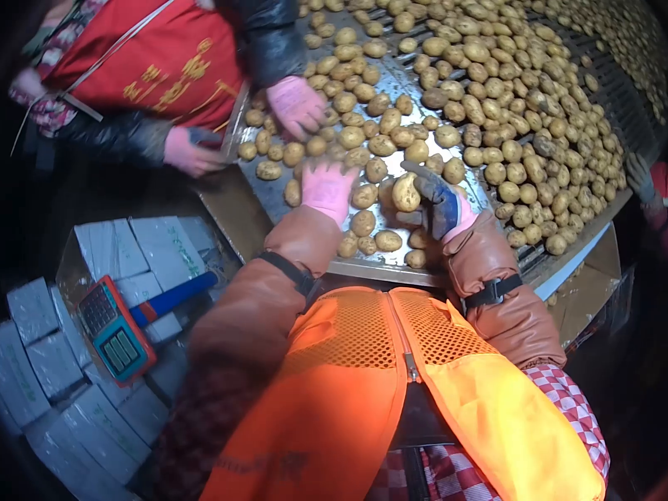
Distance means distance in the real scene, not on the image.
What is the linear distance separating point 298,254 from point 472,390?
278mm

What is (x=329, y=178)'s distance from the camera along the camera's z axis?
0.43m

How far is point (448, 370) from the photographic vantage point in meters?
0.20

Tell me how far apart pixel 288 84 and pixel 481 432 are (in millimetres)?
535

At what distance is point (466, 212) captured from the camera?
0.34 metres

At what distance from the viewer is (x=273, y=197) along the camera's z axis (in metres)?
0.55

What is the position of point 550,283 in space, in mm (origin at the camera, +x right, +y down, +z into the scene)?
(506, 84, 442)

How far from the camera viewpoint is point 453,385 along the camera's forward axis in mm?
177

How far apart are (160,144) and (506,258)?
24.37 inches

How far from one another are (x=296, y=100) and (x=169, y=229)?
35.04 inches

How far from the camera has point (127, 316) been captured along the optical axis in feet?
1.46

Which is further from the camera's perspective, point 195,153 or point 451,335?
point 195,153

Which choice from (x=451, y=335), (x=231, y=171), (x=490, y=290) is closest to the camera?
(x=451, y=335)

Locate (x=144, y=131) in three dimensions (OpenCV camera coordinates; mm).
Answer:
(-366, -220, 349)

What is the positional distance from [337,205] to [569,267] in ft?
1.88

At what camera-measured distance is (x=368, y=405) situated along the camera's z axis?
17.3cm

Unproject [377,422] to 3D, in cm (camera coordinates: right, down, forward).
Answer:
(2.9, 12.6, 15.6)

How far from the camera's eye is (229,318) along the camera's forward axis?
279 millimetres

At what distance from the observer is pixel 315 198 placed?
0.43 metres

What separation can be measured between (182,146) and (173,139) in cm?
2.6

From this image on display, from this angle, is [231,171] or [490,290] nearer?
[490,290]

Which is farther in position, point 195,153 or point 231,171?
point 231,171

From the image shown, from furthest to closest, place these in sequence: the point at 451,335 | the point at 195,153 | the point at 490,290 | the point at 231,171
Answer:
the point at 231,171
the point at 195,153
the point at 490,290
the point at 451,335
